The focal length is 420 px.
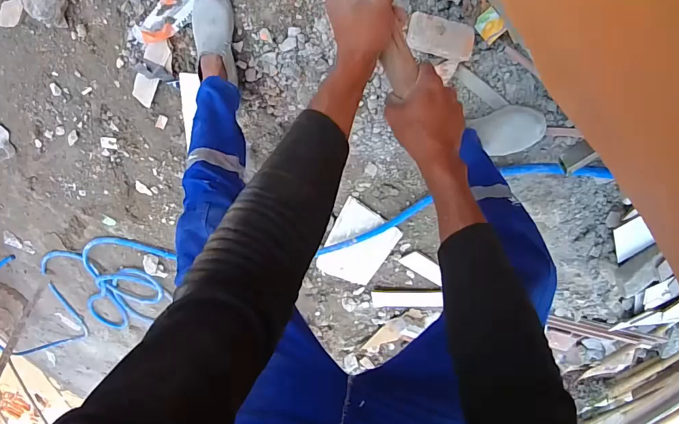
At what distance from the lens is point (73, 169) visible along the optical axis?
1350 millimetres

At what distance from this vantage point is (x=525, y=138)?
2.793ft

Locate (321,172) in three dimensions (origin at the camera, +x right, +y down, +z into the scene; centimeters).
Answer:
(-1.7, -3.6, 38.5)

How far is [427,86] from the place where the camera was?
0.465m

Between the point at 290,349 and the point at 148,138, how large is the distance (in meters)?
0.929

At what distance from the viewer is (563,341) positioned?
1.544 meters

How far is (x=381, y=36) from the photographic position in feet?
1.403

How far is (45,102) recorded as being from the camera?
3.732 ft

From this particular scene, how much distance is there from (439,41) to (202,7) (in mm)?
536

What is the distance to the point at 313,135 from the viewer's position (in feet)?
1.260

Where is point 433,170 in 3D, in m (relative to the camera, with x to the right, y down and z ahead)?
(0.100, -0.042, 0.437)

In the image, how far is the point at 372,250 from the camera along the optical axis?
140.9cm

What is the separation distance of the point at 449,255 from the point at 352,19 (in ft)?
0.881

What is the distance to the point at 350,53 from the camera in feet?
1.386

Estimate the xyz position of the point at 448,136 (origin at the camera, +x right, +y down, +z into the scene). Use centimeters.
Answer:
(12.3, -8.2, 45.5)
